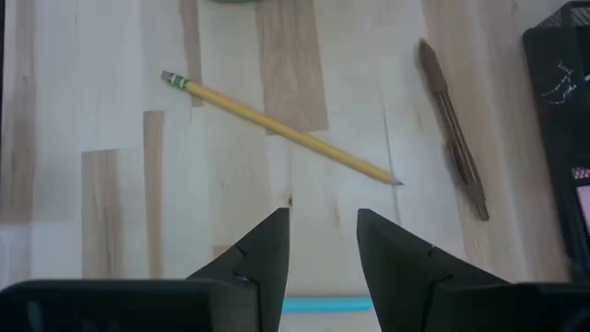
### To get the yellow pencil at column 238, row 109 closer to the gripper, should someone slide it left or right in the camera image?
right

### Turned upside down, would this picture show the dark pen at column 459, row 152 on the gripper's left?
yes

